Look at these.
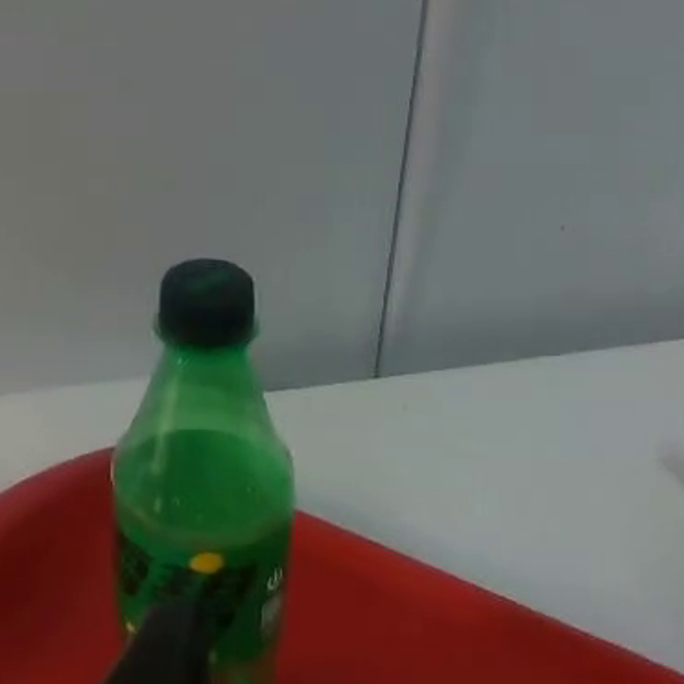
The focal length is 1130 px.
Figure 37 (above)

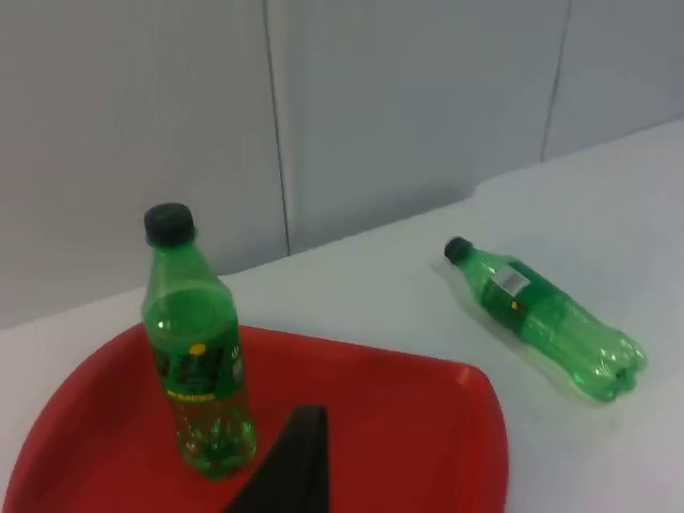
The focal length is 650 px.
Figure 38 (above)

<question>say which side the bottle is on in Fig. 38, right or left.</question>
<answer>right</answer>
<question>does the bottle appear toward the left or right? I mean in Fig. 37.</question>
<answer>left</answer>
